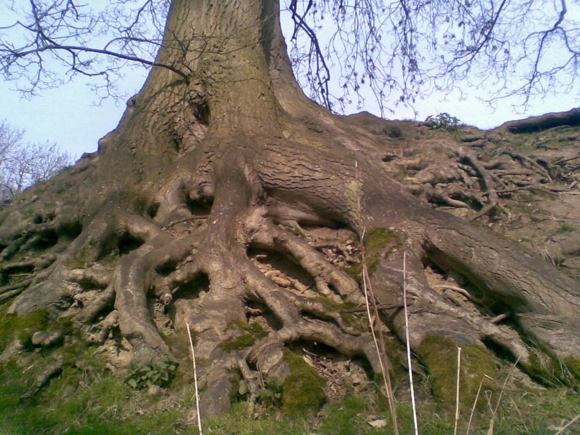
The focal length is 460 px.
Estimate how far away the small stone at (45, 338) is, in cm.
361.5
